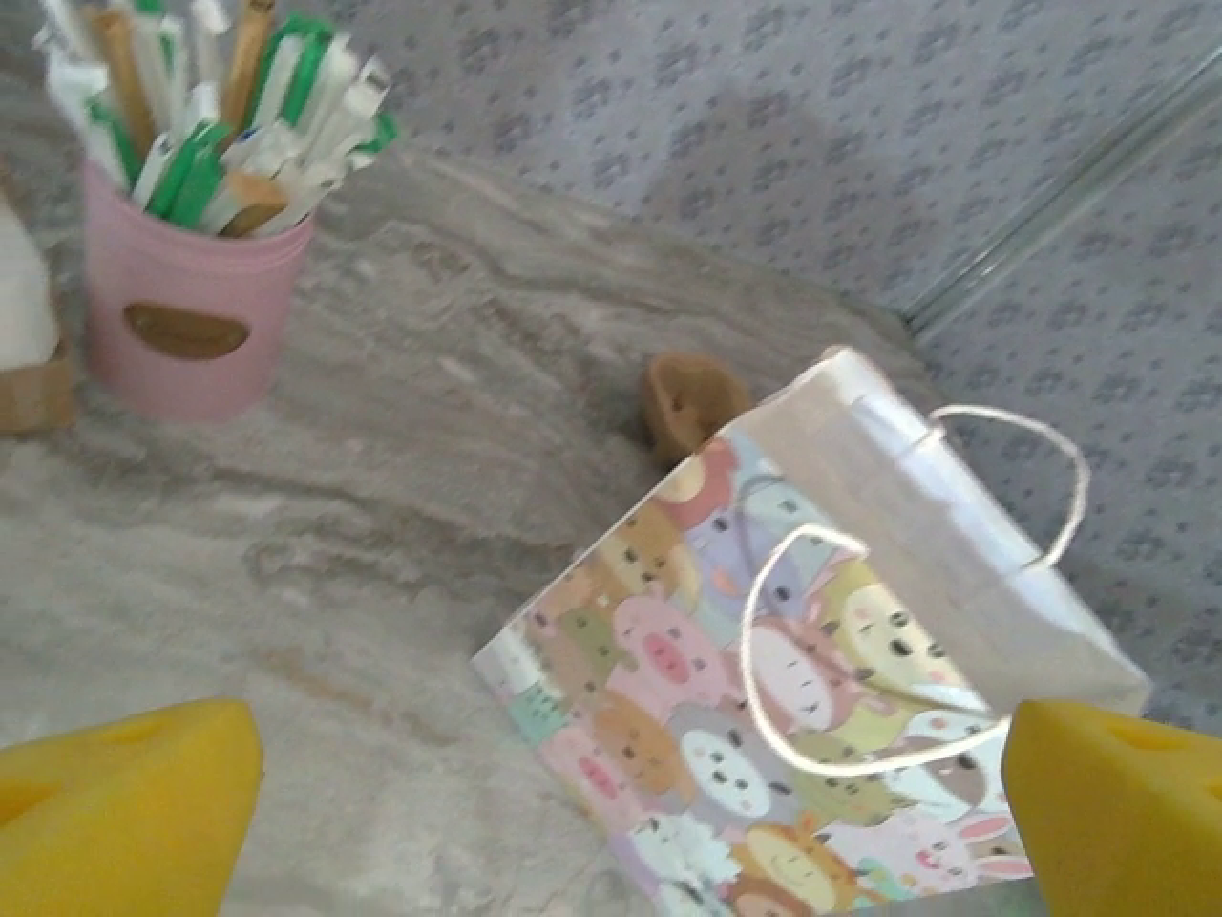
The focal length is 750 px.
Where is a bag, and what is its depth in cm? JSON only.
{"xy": [770, 682], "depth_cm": 31.1}
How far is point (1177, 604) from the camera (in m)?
0.787
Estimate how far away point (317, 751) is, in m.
0.397
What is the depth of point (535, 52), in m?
0.682
